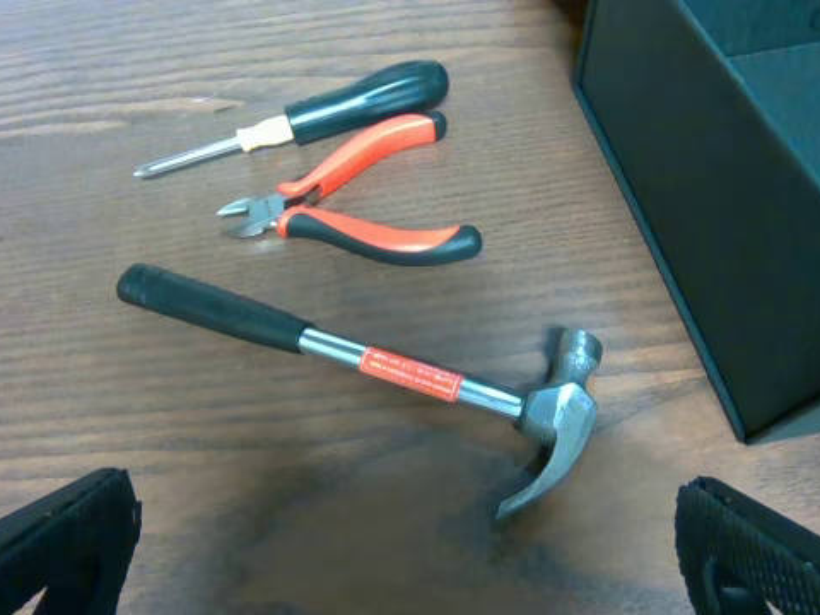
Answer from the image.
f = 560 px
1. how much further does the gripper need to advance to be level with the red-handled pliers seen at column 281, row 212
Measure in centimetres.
15.2
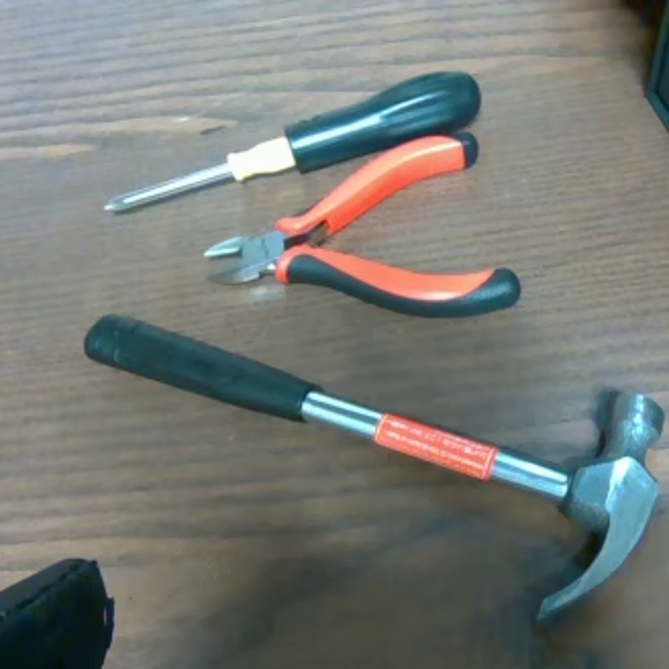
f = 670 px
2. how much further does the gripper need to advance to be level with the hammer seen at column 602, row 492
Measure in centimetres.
7.0
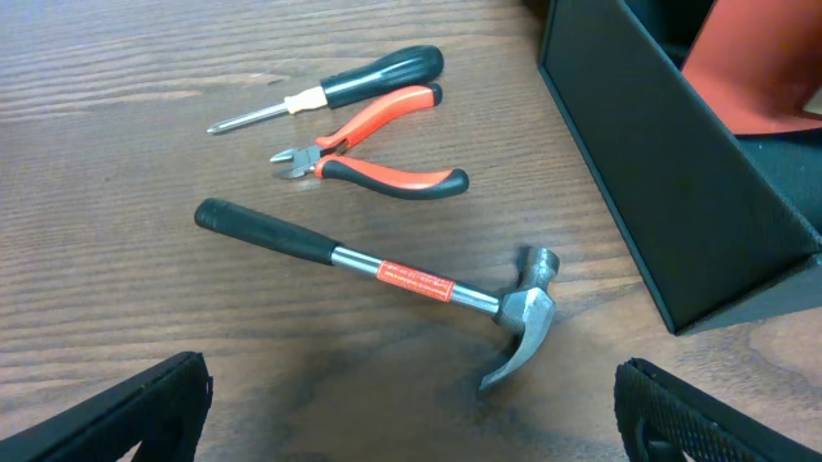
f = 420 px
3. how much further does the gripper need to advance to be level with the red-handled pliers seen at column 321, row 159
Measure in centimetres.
14.9
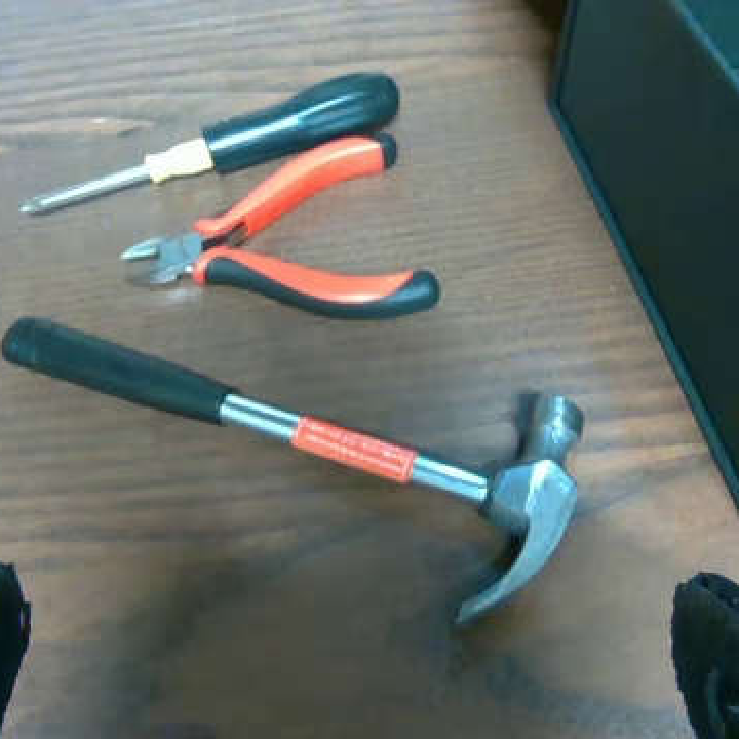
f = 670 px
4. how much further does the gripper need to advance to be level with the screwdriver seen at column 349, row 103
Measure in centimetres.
19.9
